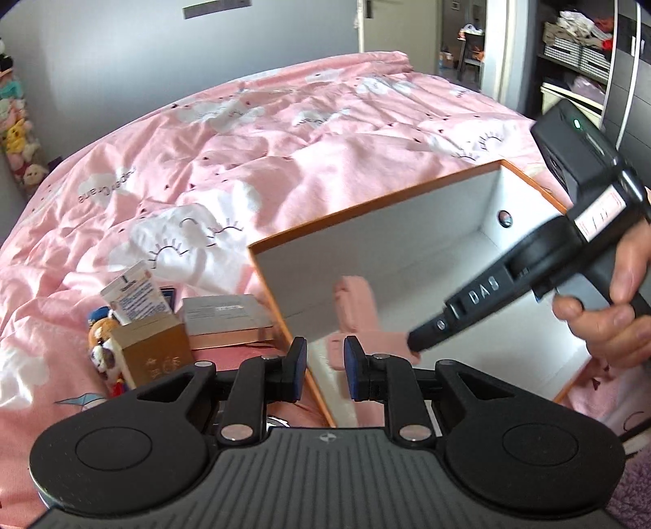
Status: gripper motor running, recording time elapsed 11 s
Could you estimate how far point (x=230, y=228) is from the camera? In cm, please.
39.5 cm.
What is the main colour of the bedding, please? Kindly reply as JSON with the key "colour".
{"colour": "pink"}
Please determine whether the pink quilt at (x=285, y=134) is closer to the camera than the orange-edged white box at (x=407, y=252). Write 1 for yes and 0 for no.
0
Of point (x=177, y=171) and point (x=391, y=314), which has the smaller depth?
Point (x=391, y=314).
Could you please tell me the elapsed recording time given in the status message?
11 s
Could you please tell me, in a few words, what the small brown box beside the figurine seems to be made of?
Cardboard
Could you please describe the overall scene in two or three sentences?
A bed with patterned bedding fills most of the view, with an open box and a few small boxes and a small figurine resting on it. A hand at the right holds a black gripper-like device, and black gripper jaws reach in from the bottom edge. In the background there are a door and some shelves holding various items.
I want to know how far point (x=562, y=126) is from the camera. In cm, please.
11.9 cm.
